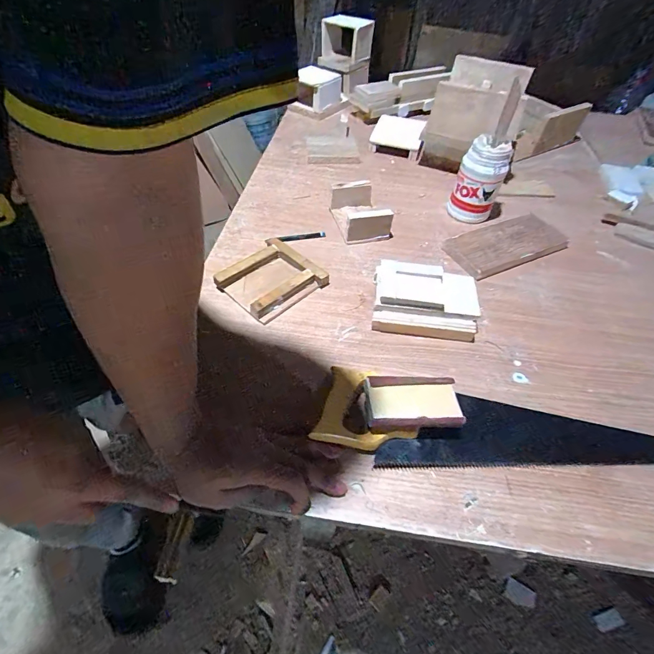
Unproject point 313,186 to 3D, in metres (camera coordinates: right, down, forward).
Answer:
(-0.027, -0.282, 0.754)

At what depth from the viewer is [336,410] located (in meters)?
0.415

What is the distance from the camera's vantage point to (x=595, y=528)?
0.377 meters

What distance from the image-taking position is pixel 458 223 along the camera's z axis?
0.691 metres

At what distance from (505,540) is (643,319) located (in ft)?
1.403

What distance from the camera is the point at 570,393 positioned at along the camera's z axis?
0.475 meters

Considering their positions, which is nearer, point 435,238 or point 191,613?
point 435,238

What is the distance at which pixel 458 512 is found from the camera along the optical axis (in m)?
0.376

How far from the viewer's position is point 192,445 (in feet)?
1.183

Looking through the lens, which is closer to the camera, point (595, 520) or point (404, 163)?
point (595, 520)

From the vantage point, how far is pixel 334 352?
1.618ft

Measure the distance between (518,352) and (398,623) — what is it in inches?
30.48

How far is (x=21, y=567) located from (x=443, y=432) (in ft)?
3.664

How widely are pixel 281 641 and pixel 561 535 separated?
78.9cm

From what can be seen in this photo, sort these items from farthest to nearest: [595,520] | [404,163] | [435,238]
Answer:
[404,163] → [435,238] → [595,520]

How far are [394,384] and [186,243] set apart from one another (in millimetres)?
268

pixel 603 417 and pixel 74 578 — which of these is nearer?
pixel 603 417

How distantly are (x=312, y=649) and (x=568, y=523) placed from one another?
2.552 ft

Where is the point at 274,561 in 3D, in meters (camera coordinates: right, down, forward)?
(-0.133, 0.590, 0.947)

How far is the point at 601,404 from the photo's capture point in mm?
467

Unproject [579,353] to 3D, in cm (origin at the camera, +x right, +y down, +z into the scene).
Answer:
(34.6, 3.6, 51.6)

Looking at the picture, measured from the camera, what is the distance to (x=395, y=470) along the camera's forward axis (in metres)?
0.402

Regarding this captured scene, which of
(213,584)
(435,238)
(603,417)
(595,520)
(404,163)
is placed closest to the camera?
(595,520)
